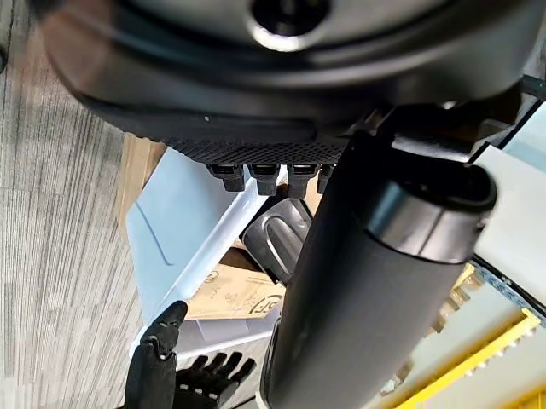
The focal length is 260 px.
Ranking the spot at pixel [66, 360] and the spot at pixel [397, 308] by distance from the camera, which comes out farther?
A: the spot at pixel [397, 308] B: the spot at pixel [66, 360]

B: the spot at pixel [66, 360]

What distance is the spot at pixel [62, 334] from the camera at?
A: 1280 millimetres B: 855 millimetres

B: 855 millimetres

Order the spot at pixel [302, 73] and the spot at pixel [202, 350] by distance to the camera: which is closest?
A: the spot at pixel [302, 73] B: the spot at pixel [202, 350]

A: the spot at pixel [302, 73]

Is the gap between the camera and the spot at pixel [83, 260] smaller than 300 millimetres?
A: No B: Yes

A: No

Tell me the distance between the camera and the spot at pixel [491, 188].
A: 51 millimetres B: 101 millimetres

A: 51 millimetres

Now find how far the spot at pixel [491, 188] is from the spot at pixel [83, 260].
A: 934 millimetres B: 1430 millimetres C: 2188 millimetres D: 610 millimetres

A: 934 millimetres

